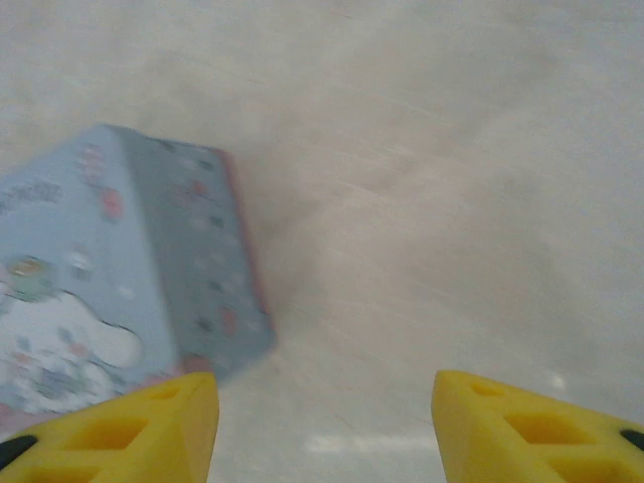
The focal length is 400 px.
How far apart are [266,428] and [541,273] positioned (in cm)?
17.4

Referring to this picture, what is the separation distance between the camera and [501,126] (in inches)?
6.61

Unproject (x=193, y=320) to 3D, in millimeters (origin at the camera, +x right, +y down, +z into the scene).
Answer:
(-53, 34, 170)

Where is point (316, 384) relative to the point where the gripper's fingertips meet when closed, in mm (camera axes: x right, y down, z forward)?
(-2, 44, 126)

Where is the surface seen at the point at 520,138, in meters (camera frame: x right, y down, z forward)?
(0.086, -0.044, 0.165)

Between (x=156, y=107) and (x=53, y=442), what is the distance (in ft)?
0.73

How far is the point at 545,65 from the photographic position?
0.522 ft

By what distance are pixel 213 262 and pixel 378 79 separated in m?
0.12

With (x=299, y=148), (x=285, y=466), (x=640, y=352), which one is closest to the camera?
(x=640, y=352)

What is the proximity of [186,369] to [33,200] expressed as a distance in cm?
10.8

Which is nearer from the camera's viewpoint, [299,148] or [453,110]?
[453,110]

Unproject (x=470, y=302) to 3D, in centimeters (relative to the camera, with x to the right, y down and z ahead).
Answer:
(7.0, 2.7, 18.1)

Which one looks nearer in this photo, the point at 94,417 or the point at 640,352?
the point at 94,417

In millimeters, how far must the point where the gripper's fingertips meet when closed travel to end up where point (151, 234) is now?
104

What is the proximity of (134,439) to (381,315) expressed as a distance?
0.14 m

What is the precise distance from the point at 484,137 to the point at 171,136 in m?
0.18

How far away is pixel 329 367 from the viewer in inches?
8.44

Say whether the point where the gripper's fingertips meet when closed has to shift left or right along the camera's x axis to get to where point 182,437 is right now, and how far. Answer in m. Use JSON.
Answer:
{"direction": "left", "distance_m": 0.026}

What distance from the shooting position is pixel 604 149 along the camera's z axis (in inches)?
6.07

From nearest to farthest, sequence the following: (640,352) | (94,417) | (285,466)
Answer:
(94,417) → (640,352) → (285,466)

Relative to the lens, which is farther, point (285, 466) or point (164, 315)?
point (285, 466)

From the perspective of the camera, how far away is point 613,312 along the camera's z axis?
0.16 metres

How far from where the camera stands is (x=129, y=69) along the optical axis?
9.87 inches

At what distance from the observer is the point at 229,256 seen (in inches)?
8.03

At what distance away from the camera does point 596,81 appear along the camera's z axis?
15.3 centimetres

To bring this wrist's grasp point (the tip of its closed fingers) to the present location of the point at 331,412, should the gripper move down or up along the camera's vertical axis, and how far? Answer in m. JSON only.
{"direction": "down", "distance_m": 0.058}

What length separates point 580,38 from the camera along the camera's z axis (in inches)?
6.05
